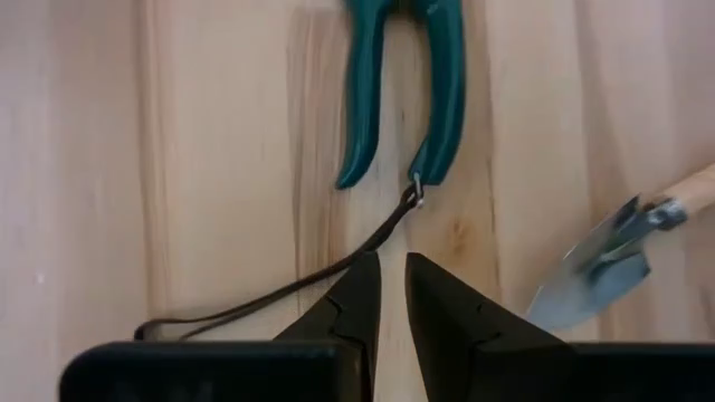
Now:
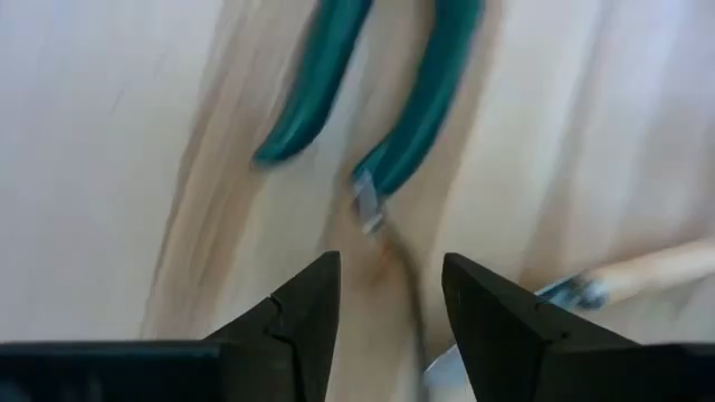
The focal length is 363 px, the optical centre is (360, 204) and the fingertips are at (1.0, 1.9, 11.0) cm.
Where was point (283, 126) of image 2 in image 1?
[347, 164]
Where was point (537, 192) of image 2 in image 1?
[579, 137]
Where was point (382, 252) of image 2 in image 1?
[454, 228]
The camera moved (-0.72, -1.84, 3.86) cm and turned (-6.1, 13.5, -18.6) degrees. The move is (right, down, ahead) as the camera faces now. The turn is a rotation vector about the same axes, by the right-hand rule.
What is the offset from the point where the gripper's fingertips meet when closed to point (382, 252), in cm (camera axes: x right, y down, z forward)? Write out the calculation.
In image 1: (454, 228)
Lens distortion: small
Without the rotation = (454, 228) rotated by (6.1, -13.5, 18.6) degrees = (362, 204)
Shift in y = 204 − 252 = -48 px
Pixels from centre = 204 − 204 = 0 px
Depth = (focal length × move down − pixels from centre × move ahead) / shift = (363 × (-1.84) − 0 × 3.86) / (-48) = (-667.92 − 0) / (-48) = -667.92 / (-48) = 13.9 cm
Right of the camera = (x − centre x) × depth / focal length = (382 − 360) × 13.9 / 363 = 0.8 cm
Down from the camera = (y − centre y) × depth / focal length = (252 − 204) × 13.9 / 363 = 1.8 cm
Offset = (right, down, depth) − fingertips = (0.8, 1.8, 13.9) − (1.0, 1.9, 11.0) = (-0.2, -0.1, 2.9) cm
If I closed now, would that point be between the fingertips? no
